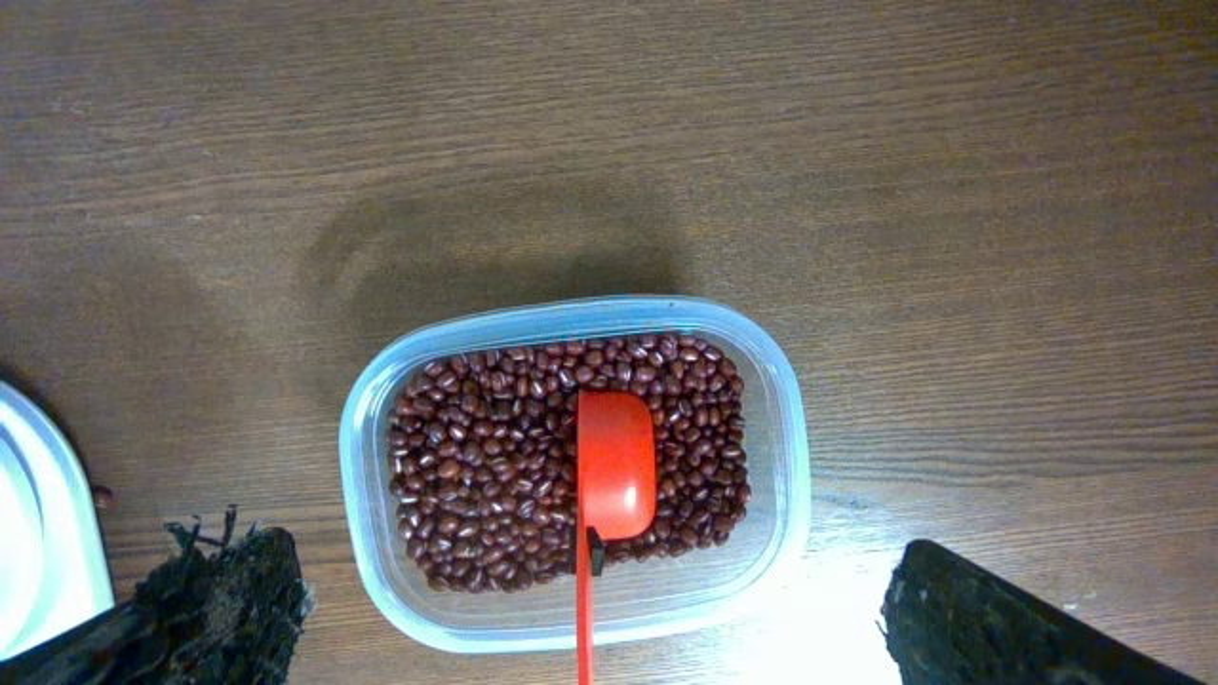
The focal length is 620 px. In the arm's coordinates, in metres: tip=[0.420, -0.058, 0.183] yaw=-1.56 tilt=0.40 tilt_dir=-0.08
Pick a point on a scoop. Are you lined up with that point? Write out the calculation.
Scoop: pixel (615, 446)
Spot straight below the gripper: (591, 428)
Gap right in the picture ≈ 0.009 m
Gap up in the picture ≈ -0.006 m
Picture right, in the arm's axes = (cos(yaw), sin(yaw)) = (cos(-1.56), sin(-1.56)) = (0.011, -1.000)
Picture up, in the arm's axes = (-sin(yaw), cos(yaw)) = (1.000, 0.011)
Move = gap right * picture right + gap up * picture up = 0.009 * (0.011, -1.000) + (-0.006) * (1.000, 0.011) = (-0.006, -0.009) m
Target = tip + move = (0.420, -0.058) + (-0.006, -0.009) = (0.414, -0.067) m
Length of the move = sqrt((-0.006)^2 + (-0.009)^2) = 0.011 m
Lined up (within 0.02 m)? 0.011 < 0.02, so yes
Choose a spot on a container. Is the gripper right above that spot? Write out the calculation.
Container: pixel (661, 596)
Spot straight below the gripper: (591, 428)
Gap right in the picture ≈ 0.026 m
Gap up in the picture ≈ -0.062 m
Picture right, in the arm's axes = (cos(yaw), sin(yaw)) = (cos(-1.56), sin(-1.56)) = (0.011, -1.000)
Picture up, in the arm's axes = (-sin(yaw), cos(yaw)) = (1.000, 0.011)
Move = gap right * picture right + gap up * picture up = 0.026 * (0.011, -1.000) + (-0.062) * (1.000, 0.011) = (-0.062, -0.027) m
Target = tip + move = (0.420, -0.058) + (-0.062, -0.027) = (0.358, -0.085) m
Length of the move = sqrt((-0.062)^2 + (-0.027)^2) = 0.068 m
Lined up (within 0.02 m)? 0.068 >= 0.02, so no
